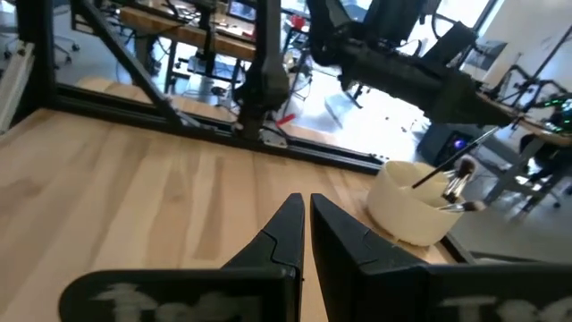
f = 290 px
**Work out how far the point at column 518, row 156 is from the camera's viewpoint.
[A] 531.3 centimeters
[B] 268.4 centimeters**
B

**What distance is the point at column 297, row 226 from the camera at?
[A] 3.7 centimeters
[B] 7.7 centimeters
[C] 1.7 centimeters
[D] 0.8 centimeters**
B

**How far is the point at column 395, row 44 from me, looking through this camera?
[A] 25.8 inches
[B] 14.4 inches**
B

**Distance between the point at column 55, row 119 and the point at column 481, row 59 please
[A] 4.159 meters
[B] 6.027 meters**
A

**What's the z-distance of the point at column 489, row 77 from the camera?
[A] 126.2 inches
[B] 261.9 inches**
A

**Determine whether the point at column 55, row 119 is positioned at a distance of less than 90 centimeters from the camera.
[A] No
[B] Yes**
B

